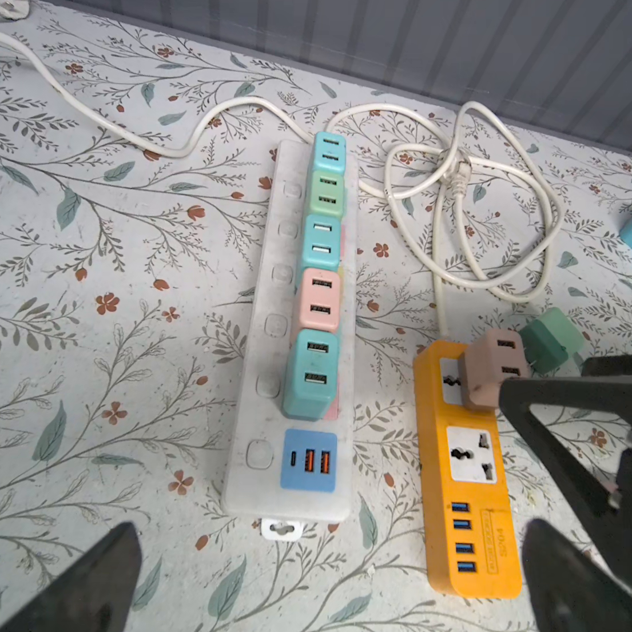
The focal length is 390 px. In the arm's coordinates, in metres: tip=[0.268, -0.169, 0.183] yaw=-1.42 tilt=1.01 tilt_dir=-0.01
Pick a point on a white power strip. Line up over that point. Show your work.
White power strip: pixel (255, 496)
Going straight down, the gripper lands at: (264, 550)
Offset right in the image ≈ -0.010 m
Offset up in the image ≈ 0.026 m
Image right, in the arm's axes = (cos(yaw), sin(yaw)) = (cos(-1.42), sin(-1.42)) = (0.150, -0.989)
Image up, in the arm's axes = (-sin(yaw), cos(yaw)) = (0.989, 0.150)
Move = offset right · image right + offset up · image up = -0.010 · (0.150, -0.989) + 0.026 · (0.989, 0.150) = (0.024, 0.014) m
Target = tip + move = (0.268, -0.169) + (0.024, 0.014) = (0.292, -0.155) m
Length of the move = √(0.024² + 0.014²) = 0.028 m
Lined up before moving (within 0.02 m)? 0.028 ≥ 0.02, so no
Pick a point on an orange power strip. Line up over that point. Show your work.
Orange power strip: pixel (473, 560)
Going straight down, the gripper lands at: (264, 550)
Offset right in the image ≈ 0.125 m
Offset up in the image ≈ -0.006 m
Image right, in the arm's axes = (cos(yaw), sin(yaw)) = (cos(-1.42), sin(-1.42)) = (0.150, -0.989)
Image up, in the arm's axes = (-sin(yaw), cos(yaw)) = (0.989, 0.150)
Move = offset right · image right + offset up · image up = 0.125 · (0.150, -0.989) + (-0.006) · (0.989, 0.150) = (0.013, -0.125) m
Target = tip + move = (0.268, -0.169) + (0.013, -0.125) = (0.281, -0.294) m
Length of the move = √(0.013² + (-0.125)²) = 0.126 m
Lined up before moving (within 0.02 m)? 0.126 ≥ 0.02, so no
